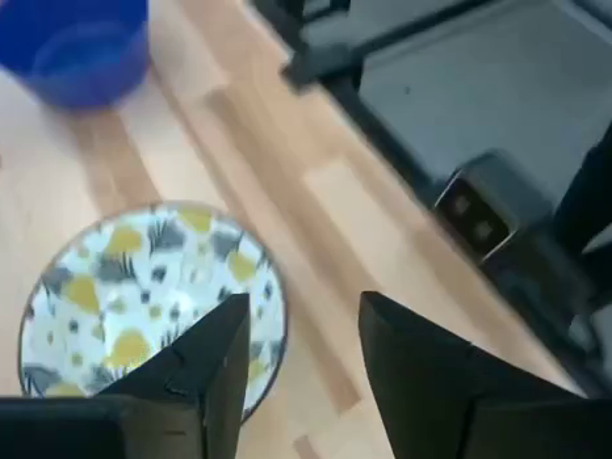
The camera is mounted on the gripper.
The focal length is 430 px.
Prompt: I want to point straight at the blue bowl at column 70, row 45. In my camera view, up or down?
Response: up

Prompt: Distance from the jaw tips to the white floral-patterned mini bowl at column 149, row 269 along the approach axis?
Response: approximately 120 mm

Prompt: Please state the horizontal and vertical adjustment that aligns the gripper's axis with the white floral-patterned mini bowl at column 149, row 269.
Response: left by 77 mm, then down by 40 mm

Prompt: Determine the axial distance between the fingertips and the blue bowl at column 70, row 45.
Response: approximately 279 mm

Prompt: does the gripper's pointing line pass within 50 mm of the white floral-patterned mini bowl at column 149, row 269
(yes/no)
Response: no

